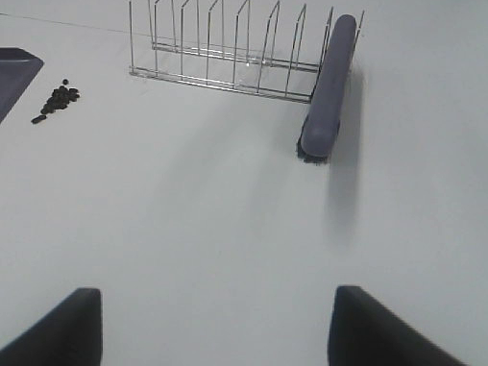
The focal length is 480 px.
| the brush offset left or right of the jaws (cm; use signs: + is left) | -12.6 |
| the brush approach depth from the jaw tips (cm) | 40.4 |
